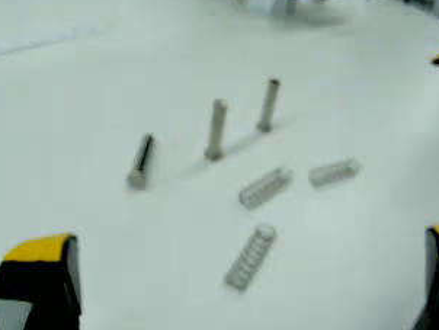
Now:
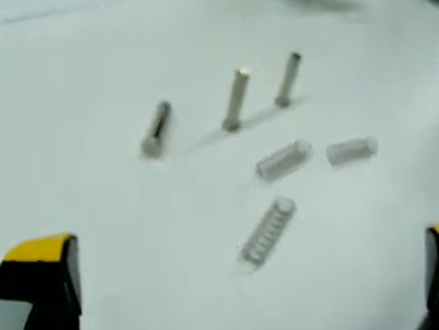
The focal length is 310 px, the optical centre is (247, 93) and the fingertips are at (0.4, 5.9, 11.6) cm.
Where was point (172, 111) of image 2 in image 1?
[155, 144]
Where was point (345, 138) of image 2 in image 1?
[326, 161]
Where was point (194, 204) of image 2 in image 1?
[178, 234]
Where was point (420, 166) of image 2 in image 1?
[406, 180]
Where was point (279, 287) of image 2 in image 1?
[265, 308]
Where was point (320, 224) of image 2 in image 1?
[304, 247]
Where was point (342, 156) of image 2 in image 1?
[324, 178]
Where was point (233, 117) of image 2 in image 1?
[214, 146]
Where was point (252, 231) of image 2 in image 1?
[235, 259]
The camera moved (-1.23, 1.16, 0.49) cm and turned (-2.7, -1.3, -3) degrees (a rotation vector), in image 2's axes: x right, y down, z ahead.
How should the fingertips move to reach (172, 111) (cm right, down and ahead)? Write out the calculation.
Match in image 1: (155, 144)
Lens distortion: too large to triangulate
Depth by eye: about 27.7 cm
Right of the camera: about -6.9 cm
Down from the camera: about 1.7 cm
From the fingertips = (right, down, depth) - fingertips = (-6.9, 1.7, 27.7) - (0.4, 5.9, 11.6) = (-7.3, -4.2, 16.1) cm
Is that point where the fingertips would close? no
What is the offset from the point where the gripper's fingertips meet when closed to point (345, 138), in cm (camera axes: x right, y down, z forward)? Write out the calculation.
Match in image 1: (326, 161)
Lens distortion: too large to triangulate
Depth by eye: about 29.5 cm
Right of the camera: about 9.7 cm
Down from the camera: about 4.6 cm
From the fingertips = (right, down, depth) - fingertips = (9.7, 4.6, 29.5) - (0.4, 5.9, 11.6) = (9.3, -1.3, 17.9) cm
Is that point where the fingertips would close? no
